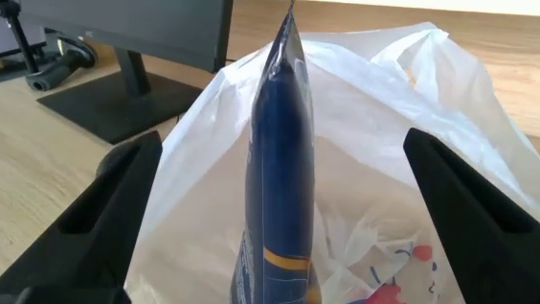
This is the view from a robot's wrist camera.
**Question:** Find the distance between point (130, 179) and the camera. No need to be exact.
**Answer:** roughly 88 mm

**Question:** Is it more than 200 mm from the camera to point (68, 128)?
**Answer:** yes

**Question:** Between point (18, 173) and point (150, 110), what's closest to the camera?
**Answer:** point (18, 173)

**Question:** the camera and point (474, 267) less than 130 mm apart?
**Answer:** yes

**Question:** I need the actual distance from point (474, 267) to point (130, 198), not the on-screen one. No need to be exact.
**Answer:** roughly 95 mm

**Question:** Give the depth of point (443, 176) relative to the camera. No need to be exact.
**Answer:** roughly 97 mm

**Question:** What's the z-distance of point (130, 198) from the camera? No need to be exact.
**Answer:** roughly 88 mm

